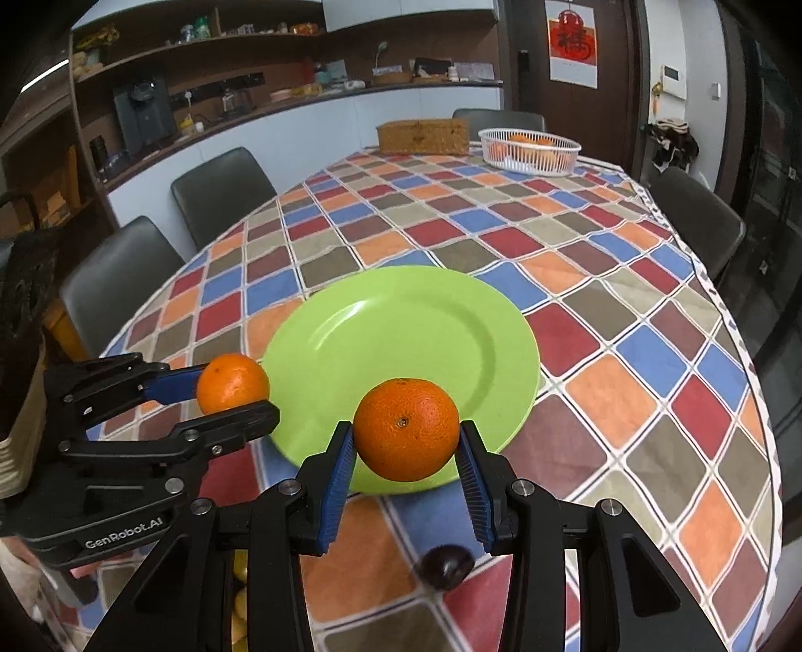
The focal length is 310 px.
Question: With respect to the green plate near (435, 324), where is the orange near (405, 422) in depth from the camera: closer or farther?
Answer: closer

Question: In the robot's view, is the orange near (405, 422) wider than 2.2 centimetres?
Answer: yes

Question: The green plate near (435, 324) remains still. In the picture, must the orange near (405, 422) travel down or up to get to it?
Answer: up

